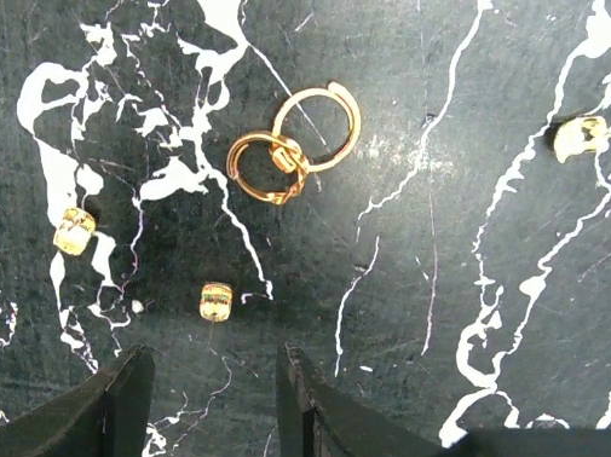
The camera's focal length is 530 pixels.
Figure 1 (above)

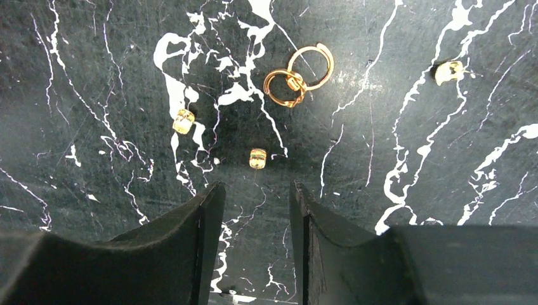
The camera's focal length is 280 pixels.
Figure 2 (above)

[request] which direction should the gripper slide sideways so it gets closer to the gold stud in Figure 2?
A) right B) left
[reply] B
